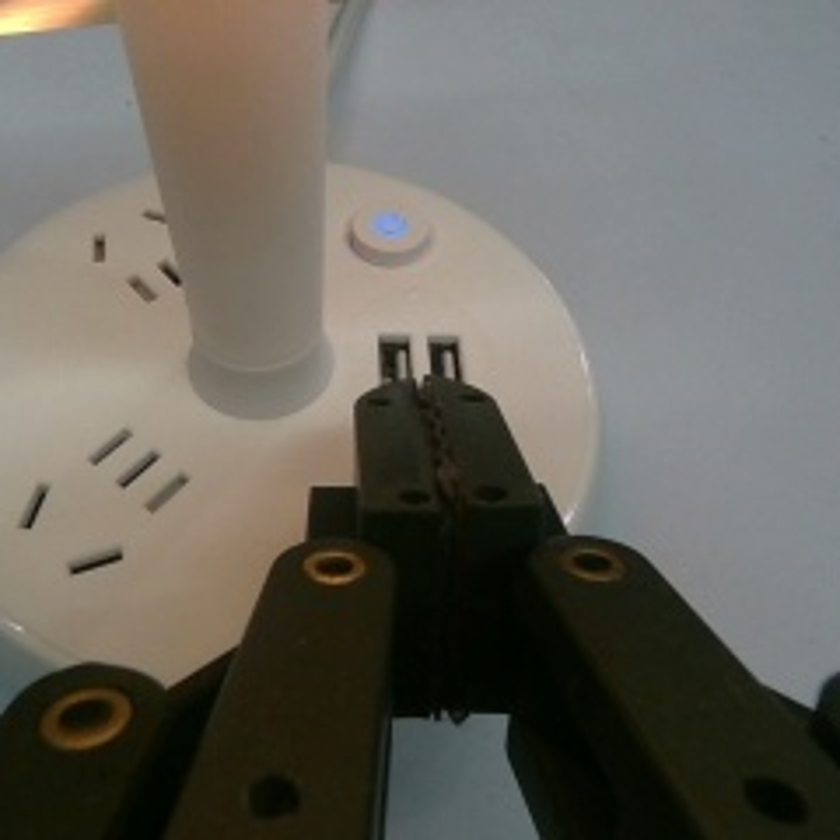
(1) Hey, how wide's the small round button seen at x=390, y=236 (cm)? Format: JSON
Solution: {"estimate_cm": 1.5}
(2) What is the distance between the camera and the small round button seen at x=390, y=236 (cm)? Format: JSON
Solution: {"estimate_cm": 14.6}
